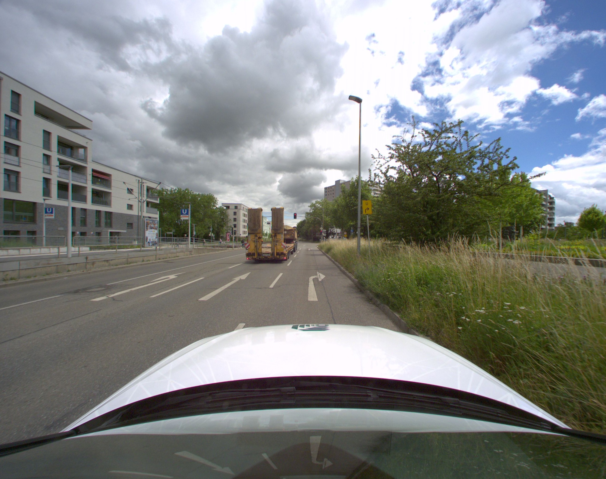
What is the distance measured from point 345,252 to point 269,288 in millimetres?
6776

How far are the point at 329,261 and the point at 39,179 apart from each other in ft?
120

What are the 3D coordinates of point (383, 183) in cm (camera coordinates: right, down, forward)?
(401, -282, 1192)

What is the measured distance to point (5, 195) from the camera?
79.6 feet

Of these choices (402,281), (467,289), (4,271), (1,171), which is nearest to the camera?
(467,289)

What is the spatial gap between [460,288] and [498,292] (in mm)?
453

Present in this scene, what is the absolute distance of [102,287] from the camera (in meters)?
7.57

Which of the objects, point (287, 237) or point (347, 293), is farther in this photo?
point (287, 237)

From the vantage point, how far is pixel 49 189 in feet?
93.3

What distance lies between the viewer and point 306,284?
7.66 metres

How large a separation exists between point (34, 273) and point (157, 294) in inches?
257

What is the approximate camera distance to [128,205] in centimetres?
4098

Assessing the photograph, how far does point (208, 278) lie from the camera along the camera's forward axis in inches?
356

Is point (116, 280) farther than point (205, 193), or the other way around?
point (205, 193)

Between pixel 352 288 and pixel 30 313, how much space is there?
7613mm

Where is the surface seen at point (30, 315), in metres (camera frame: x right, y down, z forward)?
(-5.83, 1.61, 4.78)

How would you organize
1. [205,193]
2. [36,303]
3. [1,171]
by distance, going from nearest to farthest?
1. [36,303]
2. [1,171]
3. [205,193]

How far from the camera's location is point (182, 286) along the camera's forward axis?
7483 mm

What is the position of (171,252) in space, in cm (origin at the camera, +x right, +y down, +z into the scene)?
(-1030, 104, 1726)

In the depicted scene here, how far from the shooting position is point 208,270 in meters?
11.2

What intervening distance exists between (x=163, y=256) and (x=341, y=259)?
12948 mm

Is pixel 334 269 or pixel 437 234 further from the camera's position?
pixel 334 269

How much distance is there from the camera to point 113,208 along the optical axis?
37596 millimetres
